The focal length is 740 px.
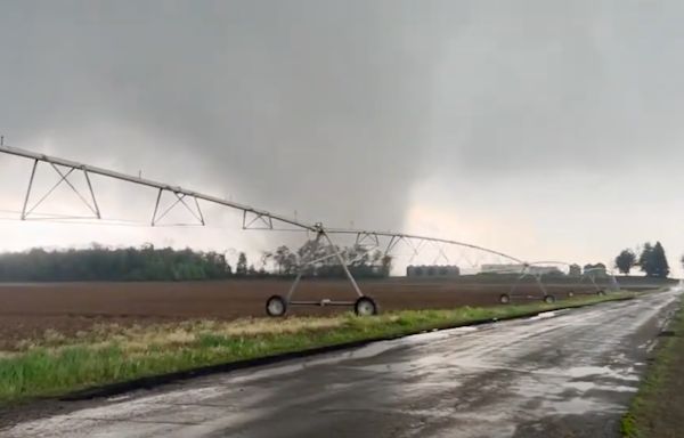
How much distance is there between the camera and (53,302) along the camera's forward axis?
76.1 metres

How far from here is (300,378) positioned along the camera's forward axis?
599 inches

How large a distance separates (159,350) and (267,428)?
1088 centimetres

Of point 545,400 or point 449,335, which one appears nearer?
point 545,400

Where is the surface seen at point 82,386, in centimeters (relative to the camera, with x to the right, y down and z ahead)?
(-486, 313, 1384)

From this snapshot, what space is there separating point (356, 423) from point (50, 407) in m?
4.92

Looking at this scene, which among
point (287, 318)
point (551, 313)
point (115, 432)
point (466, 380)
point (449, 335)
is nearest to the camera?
point (115, 432)

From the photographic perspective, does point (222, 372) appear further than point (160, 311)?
No

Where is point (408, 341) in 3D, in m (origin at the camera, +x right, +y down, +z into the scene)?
(2.29, 4.21, 25.39)

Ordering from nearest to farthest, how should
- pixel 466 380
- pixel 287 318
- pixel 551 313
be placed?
pixel 466 380 → pixel 287 318 → pixel 551 313

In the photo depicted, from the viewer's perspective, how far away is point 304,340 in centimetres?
2394

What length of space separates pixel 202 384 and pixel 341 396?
297 centimetres

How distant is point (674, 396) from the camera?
1303 centimetres

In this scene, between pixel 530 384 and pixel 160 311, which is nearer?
pixel 530 384

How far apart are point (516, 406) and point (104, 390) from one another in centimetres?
720

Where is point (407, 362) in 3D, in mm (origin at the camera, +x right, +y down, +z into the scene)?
(1651, 3604, 18625)

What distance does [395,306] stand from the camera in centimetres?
6391

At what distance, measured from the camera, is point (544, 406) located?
11.9 meters

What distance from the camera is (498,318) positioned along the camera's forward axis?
137ft

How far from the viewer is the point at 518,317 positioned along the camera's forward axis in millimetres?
44406

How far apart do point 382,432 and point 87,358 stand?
962cm

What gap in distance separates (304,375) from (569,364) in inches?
284

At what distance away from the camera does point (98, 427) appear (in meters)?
9.84
